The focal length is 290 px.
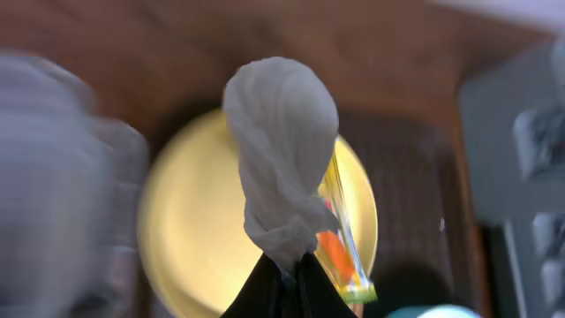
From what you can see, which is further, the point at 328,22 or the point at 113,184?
the point at 328,22

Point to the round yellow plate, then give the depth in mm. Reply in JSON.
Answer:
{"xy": [199, 230], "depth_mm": 220}

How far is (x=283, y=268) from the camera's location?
3.03 inches

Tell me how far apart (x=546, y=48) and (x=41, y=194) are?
44.4 centimetres

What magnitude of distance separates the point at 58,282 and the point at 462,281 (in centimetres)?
34.3

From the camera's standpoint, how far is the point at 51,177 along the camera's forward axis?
0.664ft

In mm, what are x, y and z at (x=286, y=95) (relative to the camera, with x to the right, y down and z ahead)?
(0, -17, 79)

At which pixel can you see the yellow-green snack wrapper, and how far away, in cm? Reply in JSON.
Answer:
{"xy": [342, 252], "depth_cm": 23.3}

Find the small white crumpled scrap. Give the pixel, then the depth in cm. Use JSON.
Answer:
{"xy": [282, 151], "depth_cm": 7.8}

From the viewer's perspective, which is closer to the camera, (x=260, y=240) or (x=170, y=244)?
(x=260, y=240)

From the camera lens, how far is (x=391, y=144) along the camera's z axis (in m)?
0.299

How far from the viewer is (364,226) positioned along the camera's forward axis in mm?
250

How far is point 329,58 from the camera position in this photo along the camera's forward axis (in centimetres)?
30.2

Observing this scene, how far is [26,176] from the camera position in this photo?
0.199 metres

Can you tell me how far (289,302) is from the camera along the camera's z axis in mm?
77

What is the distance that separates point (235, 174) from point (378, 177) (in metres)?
0.142

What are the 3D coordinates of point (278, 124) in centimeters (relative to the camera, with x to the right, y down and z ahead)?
(-0.2, -1.0, 7.8)

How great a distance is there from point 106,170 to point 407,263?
27.4 centimetres

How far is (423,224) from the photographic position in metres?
0.288

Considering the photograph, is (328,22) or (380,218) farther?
(328,22)
